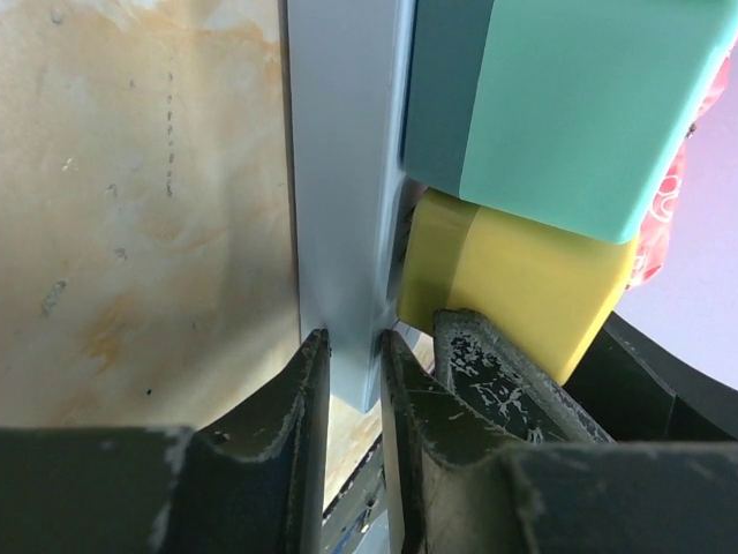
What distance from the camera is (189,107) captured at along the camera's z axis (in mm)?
86

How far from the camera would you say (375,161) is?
0.103 metres

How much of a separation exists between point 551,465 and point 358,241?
86 mm

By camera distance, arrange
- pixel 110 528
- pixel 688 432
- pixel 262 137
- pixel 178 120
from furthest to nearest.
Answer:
pixel 688 432
pixel 262 137
pixel 178 120
pixel 110 528

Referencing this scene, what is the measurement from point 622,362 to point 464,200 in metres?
0.069

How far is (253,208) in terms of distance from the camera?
11.3 cm

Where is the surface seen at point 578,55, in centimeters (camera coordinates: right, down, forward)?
(3.1, -3.3, 7.5)

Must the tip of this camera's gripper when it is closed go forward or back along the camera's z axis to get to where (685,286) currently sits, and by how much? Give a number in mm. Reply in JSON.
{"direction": "forward", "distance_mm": 462}

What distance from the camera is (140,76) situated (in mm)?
75

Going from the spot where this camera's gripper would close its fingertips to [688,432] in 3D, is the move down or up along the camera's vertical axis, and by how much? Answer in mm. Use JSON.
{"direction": "down", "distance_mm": 23}

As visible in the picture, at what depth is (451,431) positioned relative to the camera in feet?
0.256

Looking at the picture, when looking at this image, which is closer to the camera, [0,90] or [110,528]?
[110,528]

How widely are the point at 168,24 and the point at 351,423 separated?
0.217 m

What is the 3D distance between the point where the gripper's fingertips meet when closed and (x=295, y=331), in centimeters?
2.1

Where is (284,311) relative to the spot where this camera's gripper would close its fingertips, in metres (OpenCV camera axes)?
(-0.020, -0.009, -0.003)

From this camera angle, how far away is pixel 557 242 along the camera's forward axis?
100 mm

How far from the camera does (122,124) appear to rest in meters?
0.076

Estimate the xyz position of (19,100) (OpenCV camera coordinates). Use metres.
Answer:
(-0.044, -0.022, 0.061)

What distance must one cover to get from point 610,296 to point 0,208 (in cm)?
10.5

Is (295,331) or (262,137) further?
(295,331)

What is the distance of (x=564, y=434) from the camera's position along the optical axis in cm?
10.6

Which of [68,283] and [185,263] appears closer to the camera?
[68,283]

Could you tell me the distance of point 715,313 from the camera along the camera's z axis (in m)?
0.608

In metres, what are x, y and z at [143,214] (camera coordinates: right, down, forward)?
(-0.040, -0.011, 0.086)

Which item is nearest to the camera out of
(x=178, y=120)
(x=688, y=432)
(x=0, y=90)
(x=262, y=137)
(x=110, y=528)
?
(x=110, y=528)

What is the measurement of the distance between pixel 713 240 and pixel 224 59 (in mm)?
641

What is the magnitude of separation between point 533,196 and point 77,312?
0.268ft
